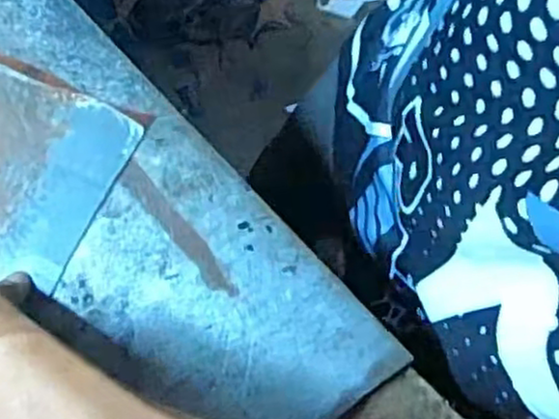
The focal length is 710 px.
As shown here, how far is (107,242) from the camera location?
461 millimetres

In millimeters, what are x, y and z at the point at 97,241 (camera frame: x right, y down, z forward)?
(-119, 21, 460)

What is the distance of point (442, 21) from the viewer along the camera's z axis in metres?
0.368

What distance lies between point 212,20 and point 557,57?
133.5 cm

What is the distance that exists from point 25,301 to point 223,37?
1172mm

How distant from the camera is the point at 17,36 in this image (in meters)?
0.498

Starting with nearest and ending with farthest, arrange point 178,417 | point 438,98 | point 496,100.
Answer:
point 178,417
point 496,100
point 438,98

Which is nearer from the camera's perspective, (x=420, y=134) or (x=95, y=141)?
(x=420, y=134)

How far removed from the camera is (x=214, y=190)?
47.2 cm

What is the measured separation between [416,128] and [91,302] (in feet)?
0.748

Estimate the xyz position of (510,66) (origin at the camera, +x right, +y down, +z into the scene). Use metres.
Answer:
(0.097, -0.061, 0.308)

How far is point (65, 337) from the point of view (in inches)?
17.33

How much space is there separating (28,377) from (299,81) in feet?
4.258

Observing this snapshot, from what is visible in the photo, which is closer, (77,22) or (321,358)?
(321,358)

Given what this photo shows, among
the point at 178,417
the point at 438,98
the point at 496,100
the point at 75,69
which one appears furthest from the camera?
the point at 75,69

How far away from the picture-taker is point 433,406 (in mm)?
445

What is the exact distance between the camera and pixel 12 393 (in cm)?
27.9

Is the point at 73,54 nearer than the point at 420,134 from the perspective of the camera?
No

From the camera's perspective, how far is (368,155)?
0.522 meters

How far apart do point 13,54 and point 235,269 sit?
22.1 centimetres

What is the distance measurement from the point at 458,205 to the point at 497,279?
0.134 feet

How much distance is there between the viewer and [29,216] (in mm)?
463

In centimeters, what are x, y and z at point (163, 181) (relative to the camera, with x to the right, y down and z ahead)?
(-7.8, -1.9, 47.3)
